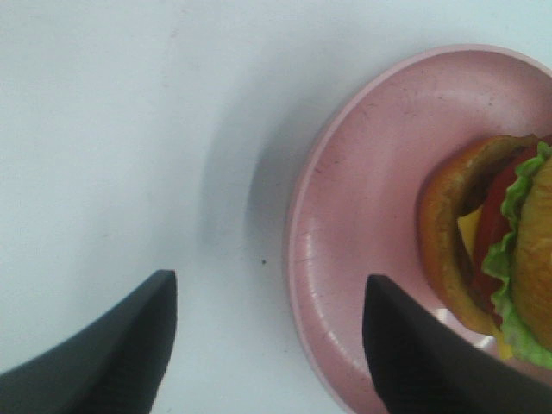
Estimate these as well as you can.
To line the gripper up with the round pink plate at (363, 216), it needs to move 0.045 m to the right.
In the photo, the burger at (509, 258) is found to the right of the gripper.
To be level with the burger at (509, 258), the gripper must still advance 0.053 m.
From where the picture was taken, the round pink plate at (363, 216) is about 0.215 m away.
